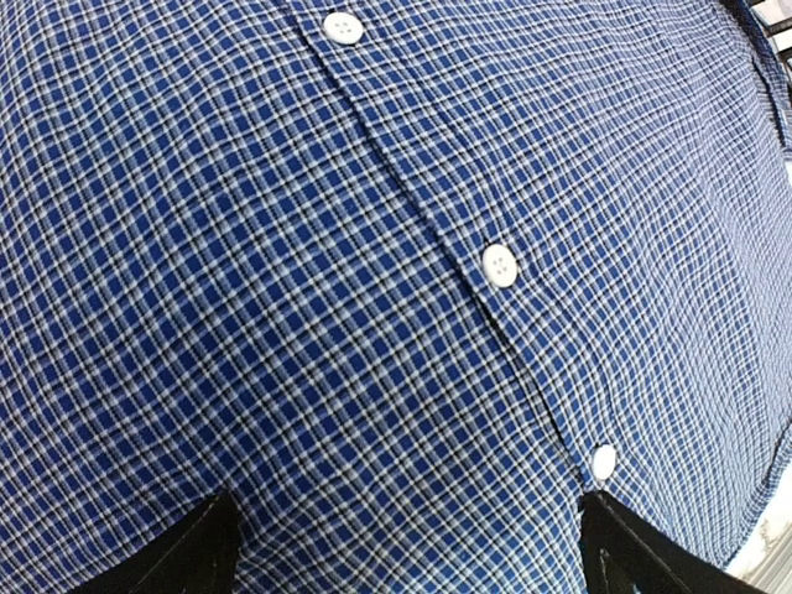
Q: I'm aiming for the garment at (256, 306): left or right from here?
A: left
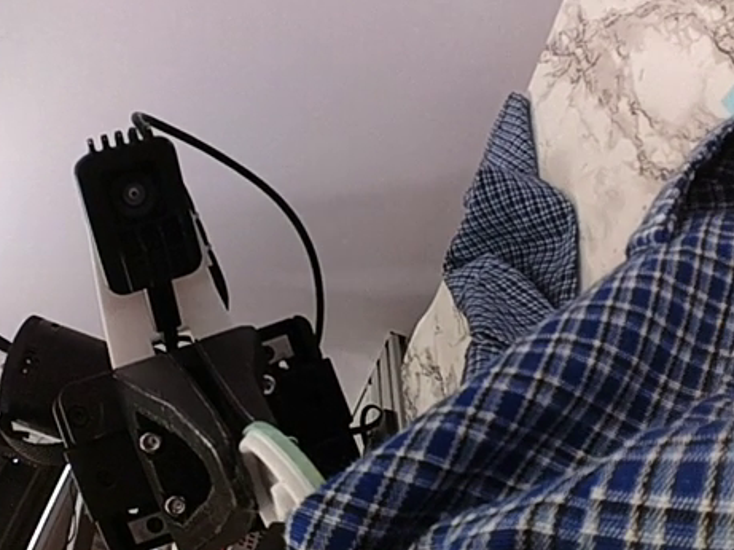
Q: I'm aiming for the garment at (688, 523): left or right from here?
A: right
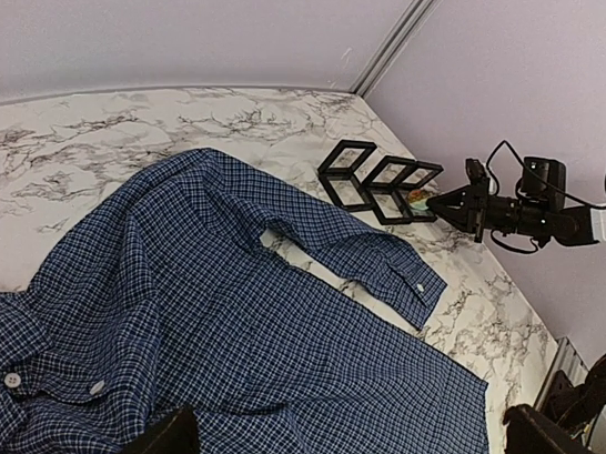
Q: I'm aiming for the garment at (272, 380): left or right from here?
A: left
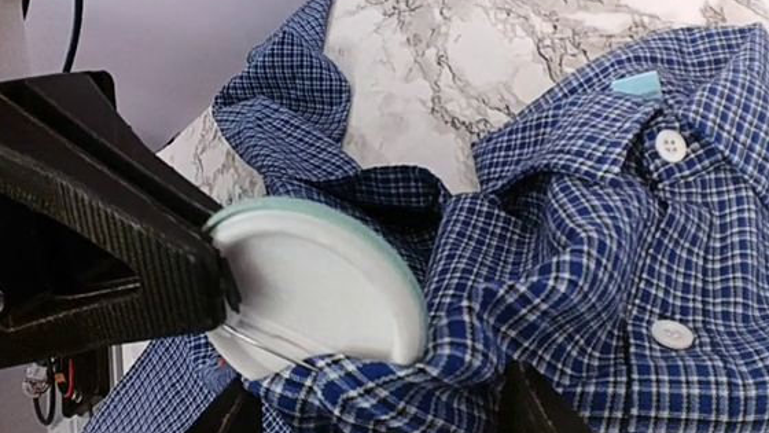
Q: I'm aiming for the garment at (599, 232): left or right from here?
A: right
